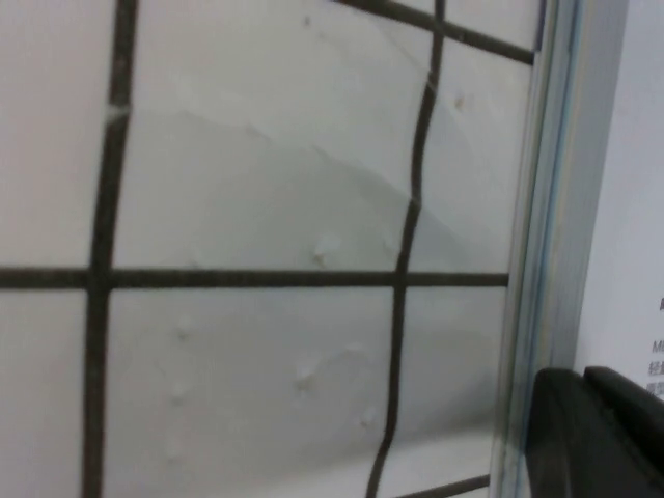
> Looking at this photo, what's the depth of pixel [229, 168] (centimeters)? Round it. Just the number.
10
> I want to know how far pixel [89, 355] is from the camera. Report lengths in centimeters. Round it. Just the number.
9
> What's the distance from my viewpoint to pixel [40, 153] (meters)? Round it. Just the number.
0.09
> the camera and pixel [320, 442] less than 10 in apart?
Yes
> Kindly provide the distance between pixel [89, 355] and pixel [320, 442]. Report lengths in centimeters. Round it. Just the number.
5
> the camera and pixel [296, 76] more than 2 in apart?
Yes
